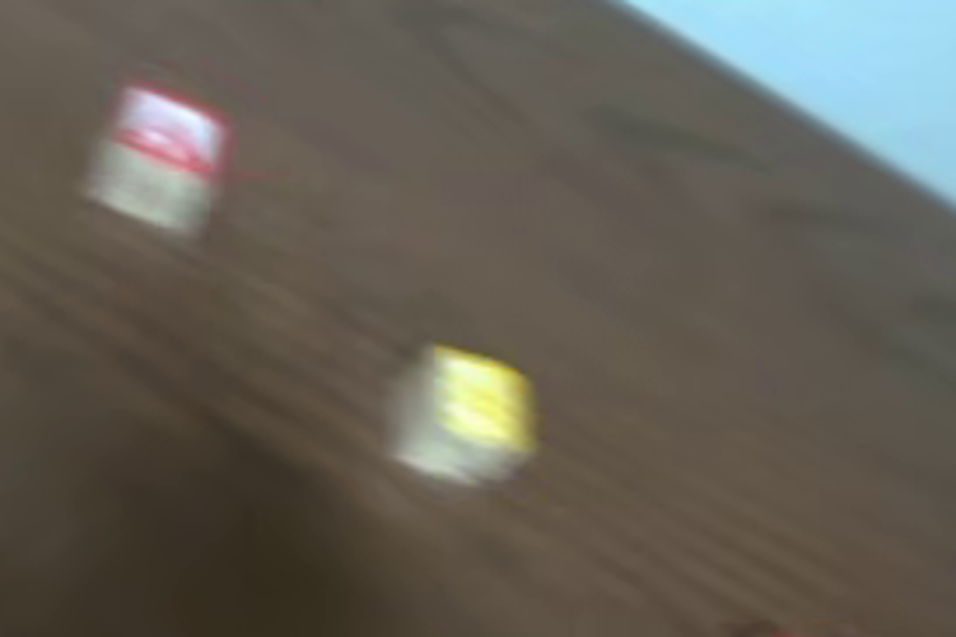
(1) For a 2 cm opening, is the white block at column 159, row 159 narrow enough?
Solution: no
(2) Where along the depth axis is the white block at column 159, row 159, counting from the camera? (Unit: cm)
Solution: 36.0
